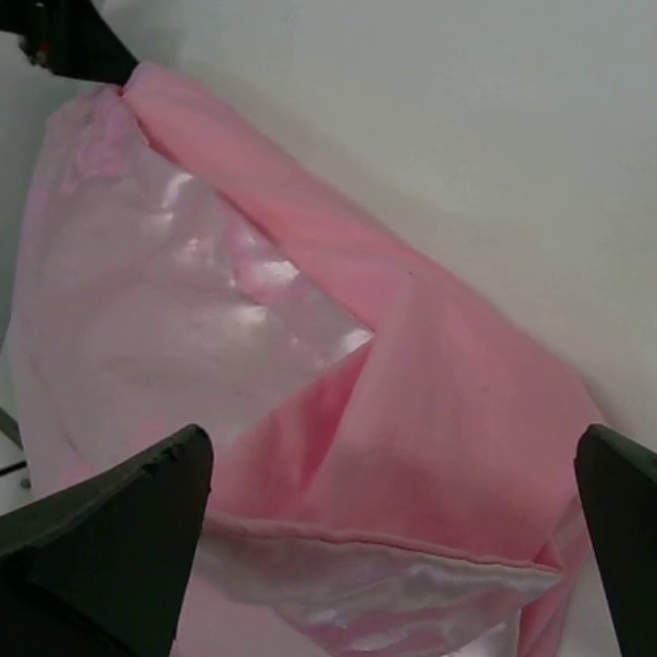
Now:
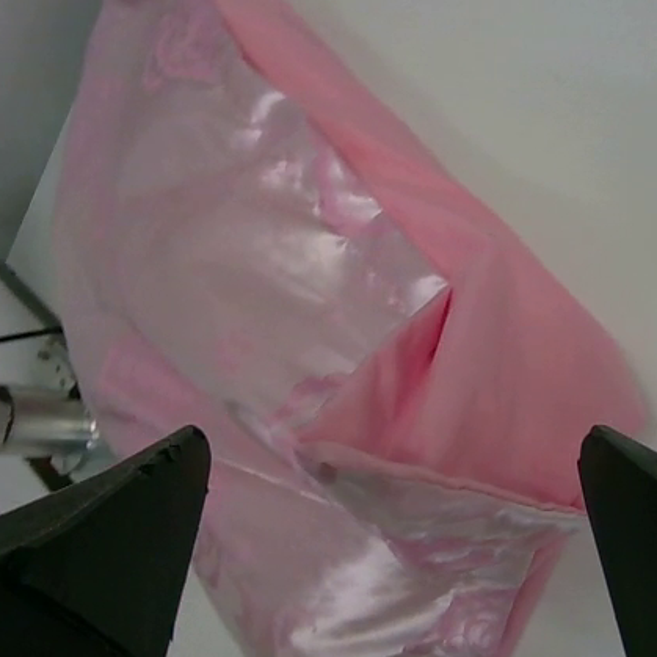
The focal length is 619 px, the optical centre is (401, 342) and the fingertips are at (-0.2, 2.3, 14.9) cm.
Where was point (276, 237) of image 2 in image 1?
[192, 318]
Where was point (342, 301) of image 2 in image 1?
[264, 373]
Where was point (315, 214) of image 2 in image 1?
[231, 286]
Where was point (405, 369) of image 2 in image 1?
[316, 429]
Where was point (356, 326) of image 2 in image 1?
[277, 397]
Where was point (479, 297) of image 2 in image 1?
[398, 338]
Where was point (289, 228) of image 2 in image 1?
[204, 306]
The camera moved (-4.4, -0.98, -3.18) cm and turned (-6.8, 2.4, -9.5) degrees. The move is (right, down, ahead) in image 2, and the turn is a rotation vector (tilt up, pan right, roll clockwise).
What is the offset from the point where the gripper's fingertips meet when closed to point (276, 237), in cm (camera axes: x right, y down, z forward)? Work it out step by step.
Same point in image 1: (192, 318)
Lens distortion: small
With the camera's turn undone = (192, 318) rotated by (6.8, -2.4, 9.5) degrees = (173, 205)
Disparity in x = 173 - 276 = -103 px
Pixels from centre = 173 - 401 = -228 px
Depth = (focal length * move right - pixels from centre * move ahead) / disparity = (619 * (-4.4) - (-228) * (-3.18)) / (-103) = (-2723.6 - 725.04) / (-103) = -3448.64 / (-103) = 33.5 cm
Right of the camera = (x - centre x) * depth / focal length = (276 - 401) * 33.5 / 619 = -6.8 cm
Down from the camera = (y - centre y) * depth / focal length = (237 - 342) * 33.5 / 619 = -5.7 cm
Offset = (right, down, depth) - fingertips = (-6.8, -5.7, 33.5) - (-0.2, 2.3, 14.9) = (-6.6, -8.0, 18.6) cm
Between the fingers? no
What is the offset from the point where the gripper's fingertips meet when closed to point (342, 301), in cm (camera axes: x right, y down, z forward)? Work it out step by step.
Same point in image 1: (264, 373)
Lens distortion: small
With the camera's turn undone = (264, 373) rotated by (6.8, -2.4, 9.5) degrees = (239, 274)
Disparity in x = 239 - 342 = -103 px
Pixels from centre = 239 - 401 = -162 px
Depth = (focal length * move right - pixels from centre * move ahead) / disparity = (619 * (-4.4) - (-162) * (-3.18)) / (-103) = (-2723.6 - 515.16) / (-103) = -3238.76 / (-103) = 31.4 cm
Right of the camera = (x - centre x) * depth / focal length = (342 - 401) * 31.4 / 619 = -3.0 cm
Down from the camera = (y - centre y) * depth / focal length = (301 - 342) * 31.4 / 619 = -2.1 cm
Offset = (right, down, depth) - fingertips = (-3.0, -2.1, 31.4) - (-0.2, 2.3, 14.9) = (-2.8, -4.4, 16.5) cm
Between the fingers? no
